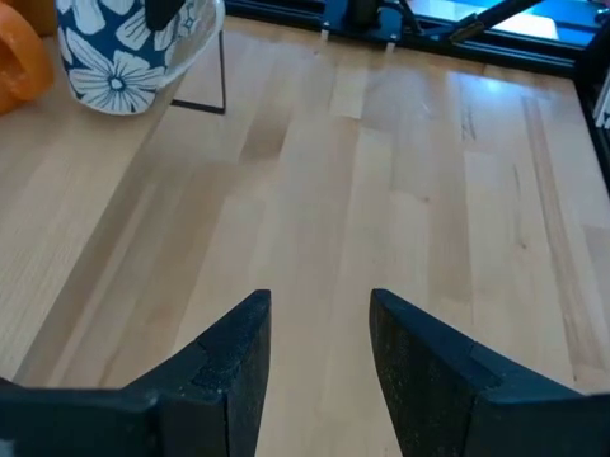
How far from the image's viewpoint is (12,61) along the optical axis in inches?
10.91

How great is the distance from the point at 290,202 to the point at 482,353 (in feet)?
1.361

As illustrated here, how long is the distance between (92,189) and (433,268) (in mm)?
344

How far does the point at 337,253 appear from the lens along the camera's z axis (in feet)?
1.476

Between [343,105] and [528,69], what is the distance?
0.329 meters

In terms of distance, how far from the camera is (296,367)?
14.78 inches

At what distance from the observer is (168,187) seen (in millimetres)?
472

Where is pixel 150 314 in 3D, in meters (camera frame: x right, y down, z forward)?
(-0.149, 0.082, 0.385)

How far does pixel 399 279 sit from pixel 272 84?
13.33 inches

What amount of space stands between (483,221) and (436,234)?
6.5 centimetres

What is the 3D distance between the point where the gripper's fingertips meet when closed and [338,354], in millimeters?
296

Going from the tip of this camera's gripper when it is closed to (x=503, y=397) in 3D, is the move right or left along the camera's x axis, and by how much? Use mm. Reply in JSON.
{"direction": "right", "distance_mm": 23}

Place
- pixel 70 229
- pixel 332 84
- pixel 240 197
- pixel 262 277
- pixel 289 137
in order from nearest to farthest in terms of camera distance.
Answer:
pixel 70 229 < pixel 262 277 < pixel 240 197 < pixel 289 137 < pixel 332 84

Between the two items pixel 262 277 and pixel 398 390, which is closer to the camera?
pixel 398 390

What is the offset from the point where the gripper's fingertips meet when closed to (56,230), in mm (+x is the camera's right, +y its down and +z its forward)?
(-167, -19, 150)

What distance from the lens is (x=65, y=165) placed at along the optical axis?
0.290 m

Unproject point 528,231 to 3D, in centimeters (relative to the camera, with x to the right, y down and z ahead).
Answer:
(26.1, 0.4, 49.8)

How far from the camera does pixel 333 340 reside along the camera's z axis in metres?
0.394

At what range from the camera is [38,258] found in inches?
9.73

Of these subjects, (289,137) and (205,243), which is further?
(289,137)

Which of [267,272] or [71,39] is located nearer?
[71,39]

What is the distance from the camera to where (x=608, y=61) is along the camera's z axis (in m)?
0.650

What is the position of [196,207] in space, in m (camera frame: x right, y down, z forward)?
(-0.124, -0.024, 0.461)

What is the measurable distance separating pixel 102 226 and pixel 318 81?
0.430 metres

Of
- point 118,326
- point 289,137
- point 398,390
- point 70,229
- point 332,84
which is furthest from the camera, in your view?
point 332,84

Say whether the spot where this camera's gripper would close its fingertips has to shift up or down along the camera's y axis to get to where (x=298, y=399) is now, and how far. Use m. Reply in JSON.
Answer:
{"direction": "down", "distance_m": 0.130}

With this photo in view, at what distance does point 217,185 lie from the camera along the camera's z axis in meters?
0.481
